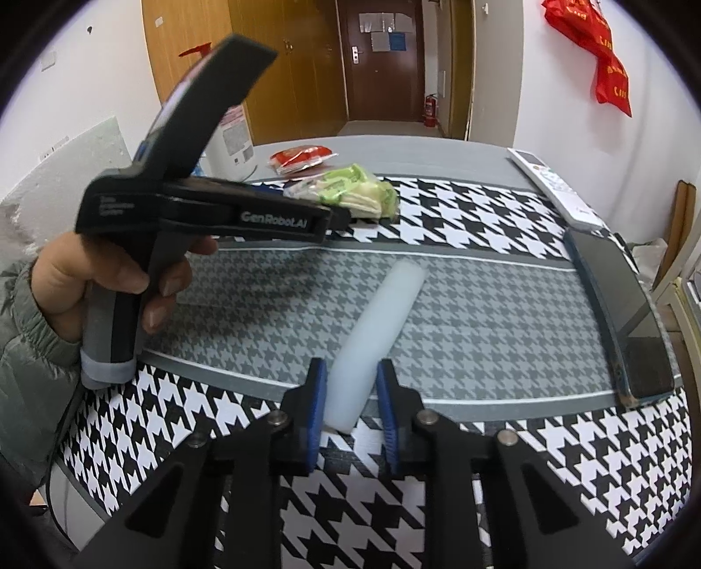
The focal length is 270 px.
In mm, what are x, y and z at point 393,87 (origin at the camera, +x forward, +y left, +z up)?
(2665, -551, 2737)

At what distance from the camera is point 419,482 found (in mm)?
94

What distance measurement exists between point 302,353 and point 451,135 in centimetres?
279.0

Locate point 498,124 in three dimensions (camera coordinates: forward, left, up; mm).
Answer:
(1003, -755, 885)

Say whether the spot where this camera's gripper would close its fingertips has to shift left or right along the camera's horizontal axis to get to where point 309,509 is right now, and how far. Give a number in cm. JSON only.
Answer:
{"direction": "left", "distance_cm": 1.9}

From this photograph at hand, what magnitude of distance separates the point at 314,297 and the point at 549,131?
1.311 m

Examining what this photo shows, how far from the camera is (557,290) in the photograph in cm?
15.3

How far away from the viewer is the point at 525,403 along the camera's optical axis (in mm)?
109

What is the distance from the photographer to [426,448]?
0.217ft

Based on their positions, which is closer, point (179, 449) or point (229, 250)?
point (179, 449)

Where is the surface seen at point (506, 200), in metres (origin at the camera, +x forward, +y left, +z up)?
(0.230, -0.160, 0.101)

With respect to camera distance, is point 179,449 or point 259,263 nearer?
point 179,449

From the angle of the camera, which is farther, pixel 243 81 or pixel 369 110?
pixel 369 110

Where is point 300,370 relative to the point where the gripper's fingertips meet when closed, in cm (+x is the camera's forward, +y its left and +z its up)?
(0.7, 2.8, -0.1)

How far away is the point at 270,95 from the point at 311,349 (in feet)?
5.591

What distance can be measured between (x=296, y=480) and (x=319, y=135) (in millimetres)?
2625

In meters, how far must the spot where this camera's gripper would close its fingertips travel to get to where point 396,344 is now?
0.029

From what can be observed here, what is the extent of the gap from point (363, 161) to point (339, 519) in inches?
13.41

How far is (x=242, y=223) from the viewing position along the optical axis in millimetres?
105

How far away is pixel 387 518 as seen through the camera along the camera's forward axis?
0.085 metres

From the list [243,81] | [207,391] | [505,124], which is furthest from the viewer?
[505,124]

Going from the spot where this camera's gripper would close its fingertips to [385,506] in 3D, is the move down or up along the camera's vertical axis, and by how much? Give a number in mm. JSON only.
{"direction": "down", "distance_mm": 53}

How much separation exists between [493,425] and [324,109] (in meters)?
2.871

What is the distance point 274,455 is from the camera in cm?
6.4

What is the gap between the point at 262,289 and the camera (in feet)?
0.577

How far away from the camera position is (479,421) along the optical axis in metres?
0.109

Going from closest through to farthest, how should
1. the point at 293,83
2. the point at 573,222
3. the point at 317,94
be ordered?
the point at 573,222 → the point at 293,83 → the point at 317,94
